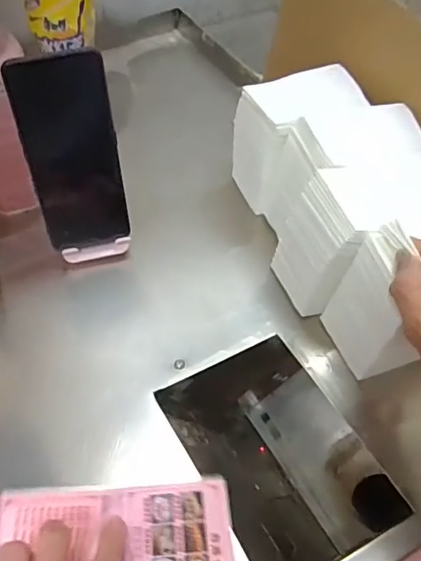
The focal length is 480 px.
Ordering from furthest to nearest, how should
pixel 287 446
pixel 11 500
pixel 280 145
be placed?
1. pixel 287 446
2. pixel 280 145
3. pixel 11 500

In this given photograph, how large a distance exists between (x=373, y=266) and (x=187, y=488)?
0.21 metres

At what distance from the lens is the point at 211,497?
331 millimetres

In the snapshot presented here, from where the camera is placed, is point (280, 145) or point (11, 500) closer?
point (11, 500)

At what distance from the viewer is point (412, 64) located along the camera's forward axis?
1.497 ft

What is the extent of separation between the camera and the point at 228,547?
311 millimetres

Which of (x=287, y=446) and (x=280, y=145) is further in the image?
(x=287, y=446)

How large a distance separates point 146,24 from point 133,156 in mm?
266

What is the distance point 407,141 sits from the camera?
0.46m

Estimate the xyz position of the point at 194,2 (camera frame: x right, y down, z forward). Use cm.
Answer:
(-2.9, -39.0, 75.6)

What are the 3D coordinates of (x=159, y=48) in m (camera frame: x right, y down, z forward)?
(-0.078, -0.322, 0.737)

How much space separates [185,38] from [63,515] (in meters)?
0.68

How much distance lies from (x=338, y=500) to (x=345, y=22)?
0.46 metres

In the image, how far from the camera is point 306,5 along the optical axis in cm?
53.4

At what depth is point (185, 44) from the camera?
0.75m

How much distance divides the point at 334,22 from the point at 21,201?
1.157ft

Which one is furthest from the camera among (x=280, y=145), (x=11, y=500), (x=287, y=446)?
(x=287, y=446)

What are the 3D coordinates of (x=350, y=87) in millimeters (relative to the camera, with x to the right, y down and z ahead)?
(127, -175, 495)

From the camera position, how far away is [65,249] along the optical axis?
465mm

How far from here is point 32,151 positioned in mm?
407

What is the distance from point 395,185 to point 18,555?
39.7cm

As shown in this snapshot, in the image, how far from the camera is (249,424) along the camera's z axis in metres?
0.55
